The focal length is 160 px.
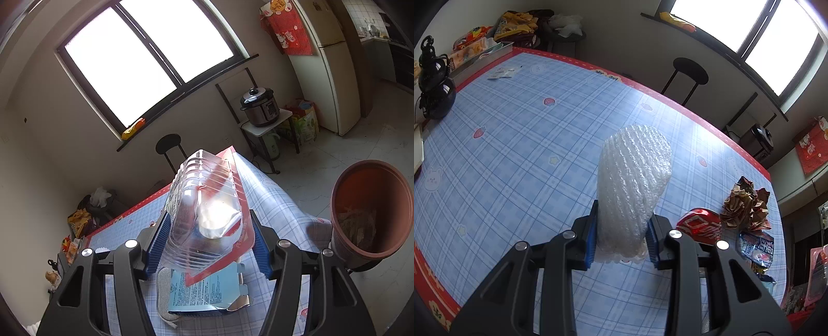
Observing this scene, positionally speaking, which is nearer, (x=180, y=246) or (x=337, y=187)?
(x=180, y=246)

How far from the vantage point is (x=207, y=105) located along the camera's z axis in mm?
1337

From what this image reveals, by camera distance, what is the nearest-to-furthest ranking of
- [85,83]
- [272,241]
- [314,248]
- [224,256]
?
1. [272,241]
2. [224,256]
3. [314,248]
4. [85,83]

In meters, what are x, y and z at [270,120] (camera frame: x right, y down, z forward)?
(0.493, -0.395, 1.110)

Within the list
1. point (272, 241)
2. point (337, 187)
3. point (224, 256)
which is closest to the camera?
point (272, 241)

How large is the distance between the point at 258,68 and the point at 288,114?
568mm

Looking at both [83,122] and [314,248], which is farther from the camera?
[83,122]

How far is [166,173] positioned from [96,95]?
107.6 centimetres

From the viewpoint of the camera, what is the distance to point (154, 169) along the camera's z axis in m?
1.495

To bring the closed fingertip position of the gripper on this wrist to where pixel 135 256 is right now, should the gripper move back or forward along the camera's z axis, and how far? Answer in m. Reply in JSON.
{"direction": "back", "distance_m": 0.061}

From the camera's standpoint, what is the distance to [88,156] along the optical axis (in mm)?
1253

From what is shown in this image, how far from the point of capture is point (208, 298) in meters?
0.222

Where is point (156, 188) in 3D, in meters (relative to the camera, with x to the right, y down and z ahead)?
(-0.505, 0.165, 1.557)

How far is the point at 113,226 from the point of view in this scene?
2.431ft

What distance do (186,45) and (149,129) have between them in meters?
0.894

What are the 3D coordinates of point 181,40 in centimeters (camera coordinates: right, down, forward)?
(-23.0, -123.9, 110.2)

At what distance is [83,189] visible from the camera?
1.375m

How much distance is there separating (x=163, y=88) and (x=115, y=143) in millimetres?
686

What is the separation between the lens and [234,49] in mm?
1241

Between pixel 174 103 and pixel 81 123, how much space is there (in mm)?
930

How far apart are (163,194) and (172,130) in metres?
0.845

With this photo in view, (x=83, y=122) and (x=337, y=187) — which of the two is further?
(x=83, y=122)

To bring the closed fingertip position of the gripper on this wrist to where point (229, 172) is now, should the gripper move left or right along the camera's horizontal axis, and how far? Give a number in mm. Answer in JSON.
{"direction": "right", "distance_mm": 21}

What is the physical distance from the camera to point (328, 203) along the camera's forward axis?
868 millimetres

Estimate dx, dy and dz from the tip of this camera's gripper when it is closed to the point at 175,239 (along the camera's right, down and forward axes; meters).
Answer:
(-0.025, 0.015, -0.016)

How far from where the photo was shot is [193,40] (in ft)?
3.704

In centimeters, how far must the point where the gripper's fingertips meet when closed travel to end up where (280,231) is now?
21.1
